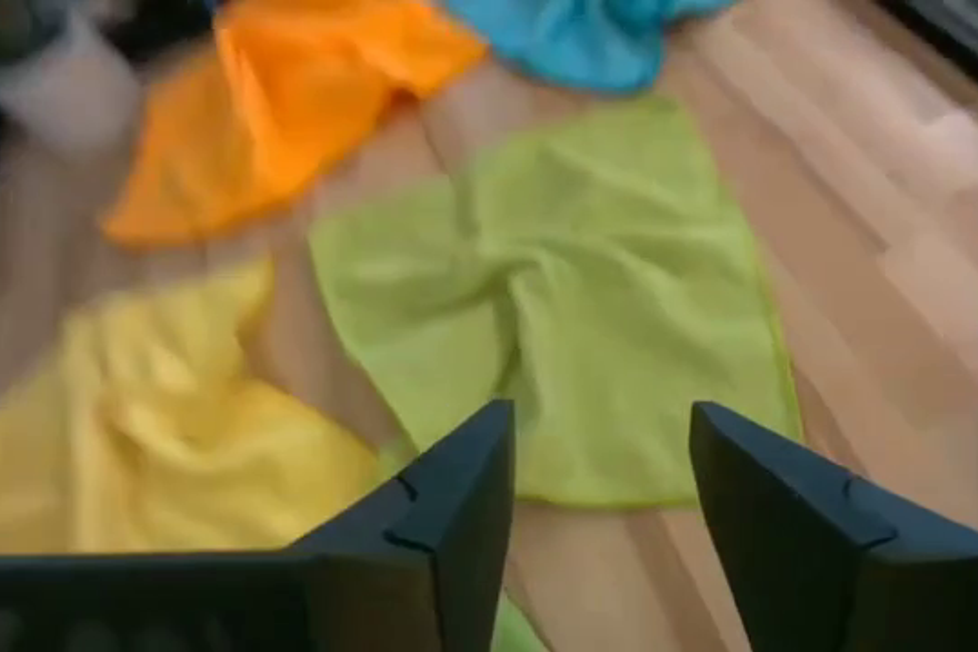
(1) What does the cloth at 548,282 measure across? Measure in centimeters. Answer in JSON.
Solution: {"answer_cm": 23.5}
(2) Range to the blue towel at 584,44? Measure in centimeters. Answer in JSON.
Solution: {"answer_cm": 46.4}
